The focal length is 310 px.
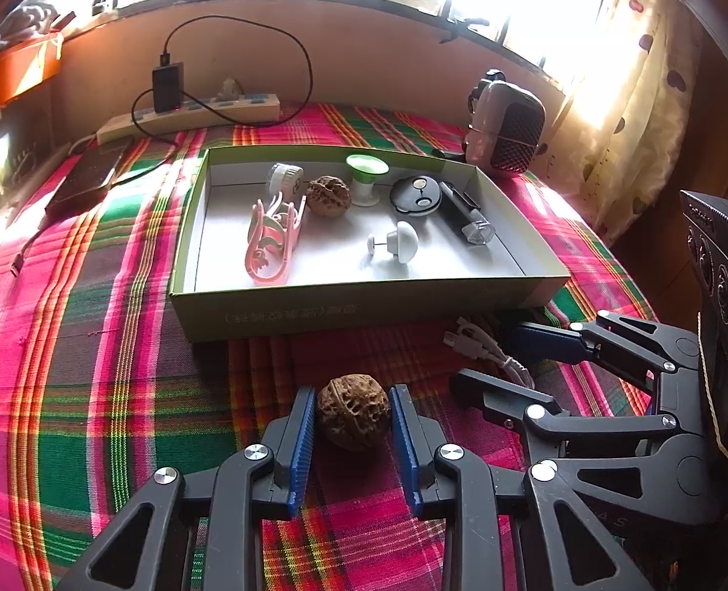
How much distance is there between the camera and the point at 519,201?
334 millimetres

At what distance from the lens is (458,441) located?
12.6cm

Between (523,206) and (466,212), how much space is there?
16.0 cm

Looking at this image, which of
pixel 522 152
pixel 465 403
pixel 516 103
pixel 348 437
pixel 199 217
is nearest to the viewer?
pixel 348 437

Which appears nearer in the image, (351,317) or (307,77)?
(351,317)

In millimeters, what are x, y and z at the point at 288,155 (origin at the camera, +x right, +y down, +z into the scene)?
(-57, -108, 211)

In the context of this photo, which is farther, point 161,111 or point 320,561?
point 161,111

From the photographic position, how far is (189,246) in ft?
0.443

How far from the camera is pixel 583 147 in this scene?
0.545 meters

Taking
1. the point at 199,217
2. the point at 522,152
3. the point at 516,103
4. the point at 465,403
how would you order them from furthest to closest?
the point at 522,152 → the point at 516,103 → the point at 199,217 → the point at 465,403

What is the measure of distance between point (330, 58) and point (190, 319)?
1.578 ft

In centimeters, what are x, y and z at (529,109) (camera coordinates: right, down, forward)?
(20.6, -23.4, 28.5)

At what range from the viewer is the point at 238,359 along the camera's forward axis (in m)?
0.128

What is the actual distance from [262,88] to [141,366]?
0.463 metres

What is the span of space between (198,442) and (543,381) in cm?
18.9

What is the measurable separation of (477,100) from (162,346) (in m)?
0.434

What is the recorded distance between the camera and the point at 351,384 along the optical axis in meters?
0.108

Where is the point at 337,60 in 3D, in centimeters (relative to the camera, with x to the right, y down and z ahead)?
(-3.8, -38.9, 39.0)

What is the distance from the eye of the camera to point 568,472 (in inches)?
2.64

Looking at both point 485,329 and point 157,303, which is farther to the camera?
point 485,329

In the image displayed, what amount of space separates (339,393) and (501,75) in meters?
0.436

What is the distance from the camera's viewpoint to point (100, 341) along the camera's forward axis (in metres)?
0.113

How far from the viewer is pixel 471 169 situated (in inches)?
10.41
